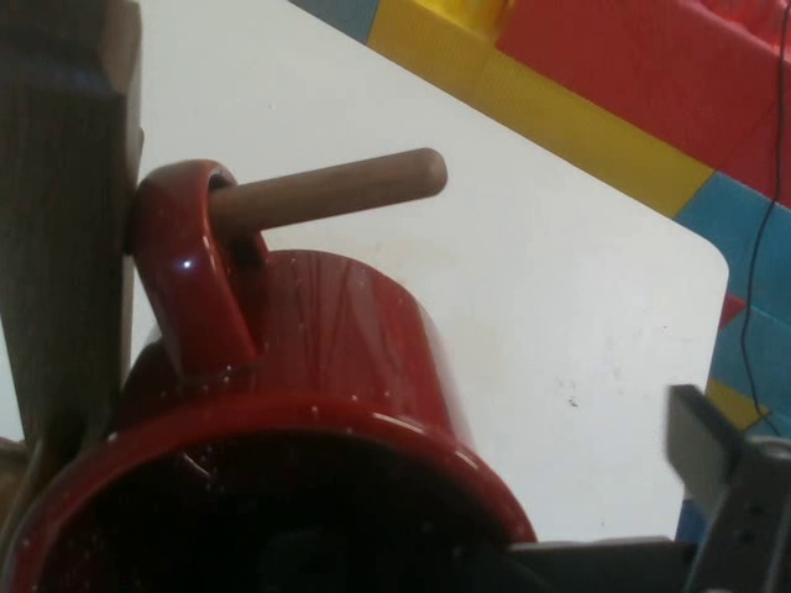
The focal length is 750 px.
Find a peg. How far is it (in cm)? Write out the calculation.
Pixel: (335, 190)
Endpoints: (210, 216), (446, 169)
Size in the image = sqrt((446 - 210)**2 + (216 - 169)**2) = 241 px
Real size ~ 4.4 cm
Depth = focal length * real size / size in the image = 750 * 4.4 / 241 = 13.7 cm
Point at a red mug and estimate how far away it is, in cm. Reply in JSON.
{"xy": [335, 358], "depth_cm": 13.9}
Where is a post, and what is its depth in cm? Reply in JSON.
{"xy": [62, 210], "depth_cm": 12.3}
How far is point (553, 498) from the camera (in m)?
0.46
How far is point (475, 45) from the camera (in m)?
0.89
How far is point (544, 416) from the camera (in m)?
0.49
